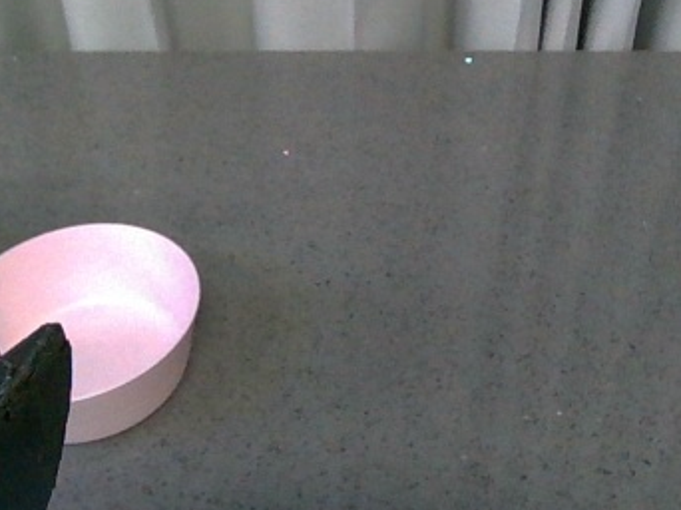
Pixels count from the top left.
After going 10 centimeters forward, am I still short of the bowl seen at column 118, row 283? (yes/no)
Yes
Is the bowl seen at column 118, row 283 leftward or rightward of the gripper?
Left
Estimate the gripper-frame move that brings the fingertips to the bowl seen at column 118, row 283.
Left by 12.7 centimeters; down by 20.3 centimeters; forward by 27.0 centimeters
